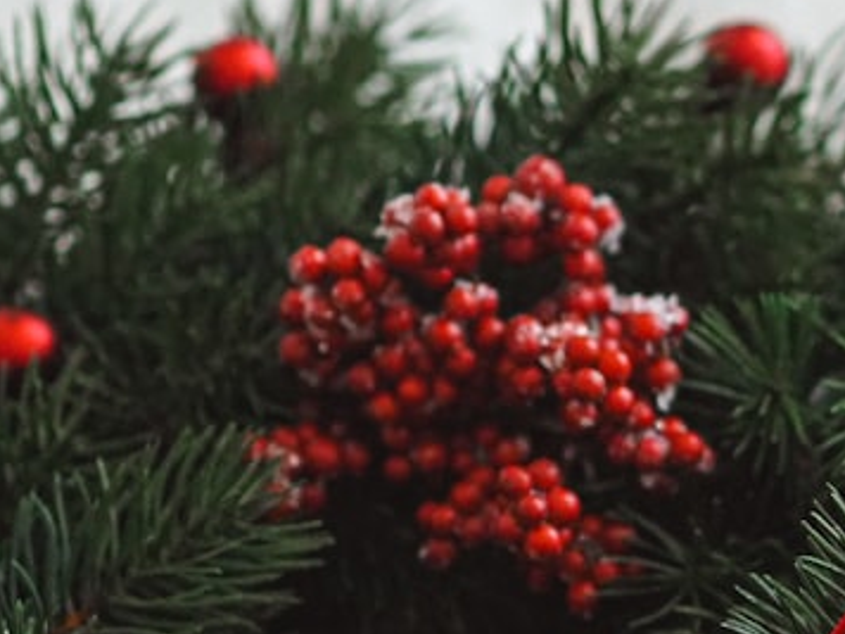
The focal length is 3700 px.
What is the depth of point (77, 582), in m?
0.74
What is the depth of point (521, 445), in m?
0.77
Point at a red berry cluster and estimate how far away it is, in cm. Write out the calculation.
Position in the image: (485, 376)
Opposite edges: (305, 248), (656, 490)
Span in the image = sqrt((656 - 305)^2 + (490 - 248)^2) = 426 px
Actual span ≈ 8.9 cm
Distance from the camera = focal length * actual span / span in the image = 3700 * 8.9 / 426 = 77.3 cm
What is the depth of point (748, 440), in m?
0.77
